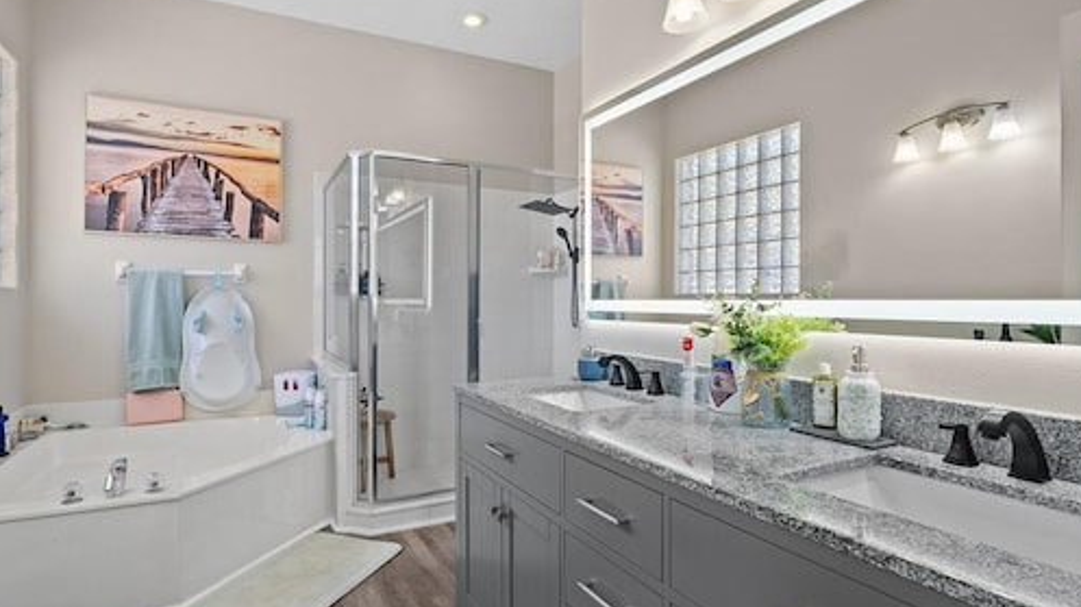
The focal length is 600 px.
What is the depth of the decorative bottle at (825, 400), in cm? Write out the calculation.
Endpoints: (823, 362), (823, 429)
Actual size ≈ 15.1 cm
Size in the image = 429 - 362 = 67 px
Distance from the camera = focal length * actual size / size in the image = 600 * 15.1 / 67 = 135.2 cm
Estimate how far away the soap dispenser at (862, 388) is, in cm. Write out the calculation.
Endpoints: (859, 345), (859, 442)
Actual size ≈ 20.5 cm
Size in the image = 442 - 345 = 97 px
Distance from the camera = focal length * actual size / size in the image = 600 * 20.5 / 97 = 126.8 cm
